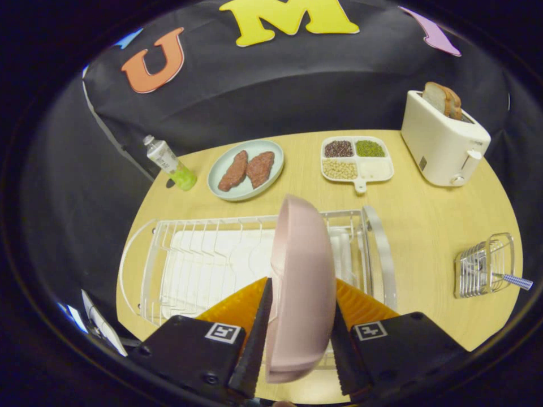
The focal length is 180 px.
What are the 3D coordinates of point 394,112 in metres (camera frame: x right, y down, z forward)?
(0.377, -0.346, 0.409)

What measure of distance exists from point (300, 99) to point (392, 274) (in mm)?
551

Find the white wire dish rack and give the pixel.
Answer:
(201, 265)

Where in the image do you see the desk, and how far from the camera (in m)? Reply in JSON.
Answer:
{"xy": [427, 215], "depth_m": 0.256}

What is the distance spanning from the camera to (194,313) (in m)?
0.280

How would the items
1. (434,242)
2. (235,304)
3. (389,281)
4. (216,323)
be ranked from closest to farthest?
(216,323) → (235,304) → (389,281) → (434,242)

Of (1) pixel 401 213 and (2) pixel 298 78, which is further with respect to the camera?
(2) pixel 298 78

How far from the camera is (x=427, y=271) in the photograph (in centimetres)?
20.1

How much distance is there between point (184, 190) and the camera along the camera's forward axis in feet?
1.679

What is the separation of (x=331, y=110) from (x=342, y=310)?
581 millimetres

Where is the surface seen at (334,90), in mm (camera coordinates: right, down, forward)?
(167, -384, 407)

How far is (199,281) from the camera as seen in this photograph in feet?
1.052

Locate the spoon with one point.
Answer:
(512,279)

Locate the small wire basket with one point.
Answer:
(483, 265)

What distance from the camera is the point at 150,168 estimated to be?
759mm

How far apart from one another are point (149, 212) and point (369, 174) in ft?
2.230

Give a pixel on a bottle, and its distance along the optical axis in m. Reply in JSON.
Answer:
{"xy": [169, 163], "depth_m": 0.400}

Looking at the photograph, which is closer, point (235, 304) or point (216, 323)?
point (216, 323)

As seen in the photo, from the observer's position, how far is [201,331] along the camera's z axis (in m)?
0.058

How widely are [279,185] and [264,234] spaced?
0.467 ft

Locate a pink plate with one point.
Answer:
(300,282)

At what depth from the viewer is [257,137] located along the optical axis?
24.18 inches

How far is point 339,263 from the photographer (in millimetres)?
265
